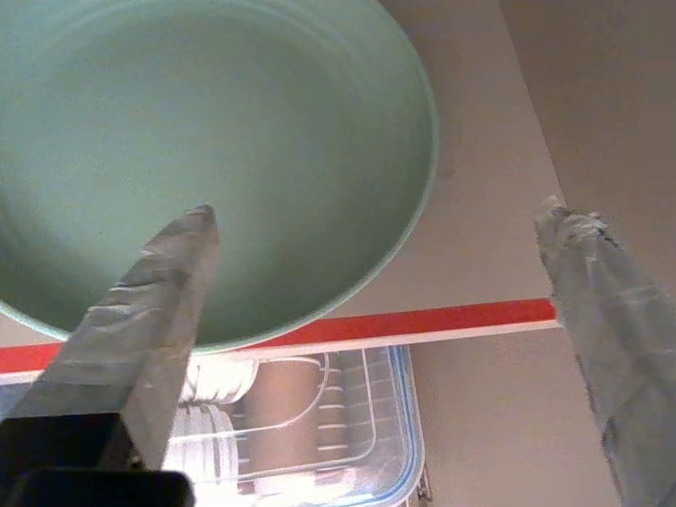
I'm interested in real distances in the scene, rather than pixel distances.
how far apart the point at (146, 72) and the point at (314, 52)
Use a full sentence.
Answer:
From the point at (146, 72) to the point at (314, 52) it is 3 inches.
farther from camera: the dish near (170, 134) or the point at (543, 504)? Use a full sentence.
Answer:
Out of the dish near (170, 134) and the point at (543, 504), the one further from the camera is the point at (543, 504).
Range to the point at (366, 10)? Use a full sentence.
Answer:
The range from the camera to the point at (366, 10) is 10 inches.
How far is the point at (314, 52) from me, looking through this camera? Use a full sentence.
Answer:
In camera coordinates, the point at (314, 52) has a depth of 10 inches.
